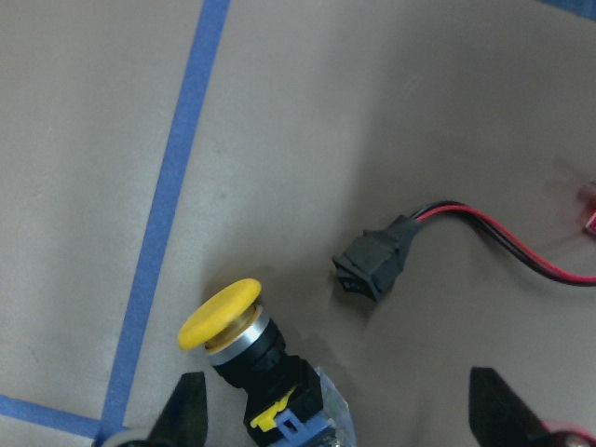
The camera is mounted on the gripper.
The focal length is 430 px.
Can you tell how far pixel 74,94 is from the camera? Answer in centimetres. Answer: Estimated at 17.4 cm.
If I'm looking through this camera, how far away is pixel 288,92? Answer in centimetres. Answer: It's 17.7 cm away.
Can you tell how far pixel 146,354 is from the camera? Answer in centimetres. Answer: About 19.3 cm from the camera.
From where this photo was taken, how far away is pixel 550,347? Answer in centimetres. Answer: Somewhere near 19.9 cm.
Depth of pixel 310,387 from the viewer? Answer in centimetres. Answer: I'd say 16.5 cm.
